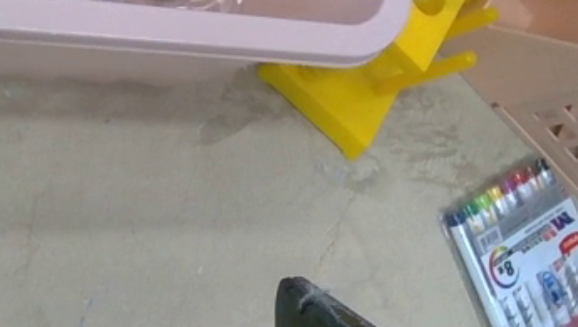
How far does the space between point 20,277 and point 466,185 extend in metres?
0.29

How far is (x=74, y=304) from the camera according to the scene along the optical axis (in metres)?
0.33

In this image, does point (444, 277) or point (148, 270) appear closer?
point (148, 270)

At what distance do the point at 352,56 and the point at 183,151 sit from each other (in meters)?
0.15

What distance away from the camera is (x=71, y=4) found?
20.1 centimetres

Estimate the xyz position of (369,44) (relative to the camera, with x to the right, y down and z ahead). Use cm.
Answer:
(2.6, -4.1, 26.0)

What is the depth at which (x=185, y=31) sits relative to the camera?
220 millimetres

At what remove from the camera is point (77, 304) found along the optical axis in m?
0.33

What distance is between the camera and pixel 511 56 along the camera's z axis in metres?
0.46

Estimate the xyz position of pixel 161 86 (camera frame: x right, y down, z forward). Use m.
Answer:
(-0.067, -0.040, 0.371)

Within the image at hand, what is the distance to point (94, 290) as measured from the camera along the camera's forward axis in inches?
13.29

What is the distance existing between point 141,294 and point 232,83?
0.13 m

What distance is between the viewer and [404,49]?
1.133 ft

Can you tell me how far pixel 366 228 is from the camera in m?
0.44

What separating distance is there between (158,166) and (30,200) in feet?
0.23

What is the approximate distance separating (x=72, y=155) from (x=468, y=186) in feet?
0.86

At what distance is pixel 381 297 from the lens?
437 mm

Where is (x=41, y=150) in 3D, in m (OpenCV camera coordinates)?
(-0.119, -0.007, 0.332)

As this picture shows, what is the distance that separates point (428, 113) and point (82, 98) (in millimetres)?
227
